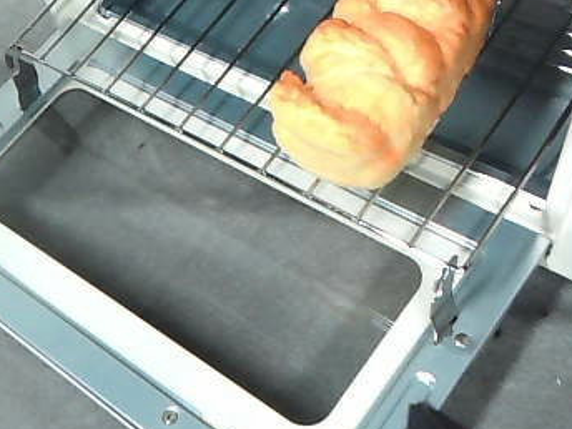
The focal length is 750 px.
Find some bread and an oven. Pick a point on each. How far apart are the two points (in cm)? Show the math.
Bread: pixel (386, 65), depth ~ 27.3 cm
Oven: pixel (256, 311), depth ~ 37.7 cm
Gap across the image ~ 10.5 cm
Depth gap = 37.7 - 27.3 = 10.4 cm
Distance = sqrt(gap across the image**2 + depth gap**2) = sqrt(10.5**2 + 10.4**2) = 14.8 cm
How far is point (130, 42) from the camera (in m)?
0.429
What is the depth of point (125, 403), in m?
0.336
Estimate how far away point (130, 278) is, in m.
0.405
